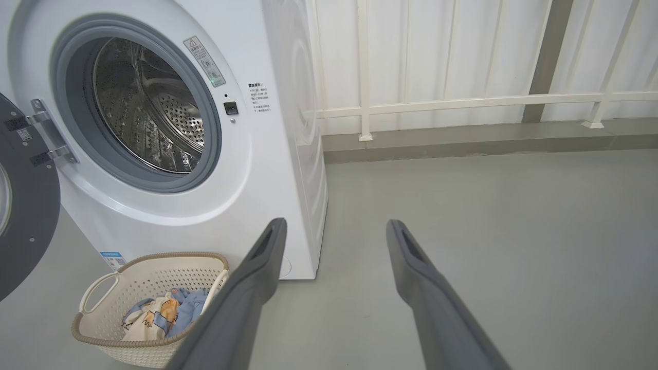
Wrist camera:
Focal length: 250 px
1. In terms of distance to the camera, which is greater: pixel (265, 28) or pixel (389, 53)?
pixel (389, 53)
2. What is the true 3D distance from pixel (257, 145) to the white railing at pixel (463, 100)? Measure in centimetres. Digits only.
106.3
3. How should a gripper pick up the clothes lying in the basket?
The gripper should pinch a raised fold of fabric gently and lift it slowly, so that the other items are not dragged out with it.
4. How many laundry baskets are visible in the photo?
There is one laundry basket visible.
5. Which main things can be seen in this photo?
The photo shows a white front-loading washing machine with its door open, a basket containing clothes, a pale railing, a grey floor and two dark gripper fingers.
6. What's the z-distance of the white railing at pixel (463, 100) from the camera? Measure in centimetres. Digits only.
114.6
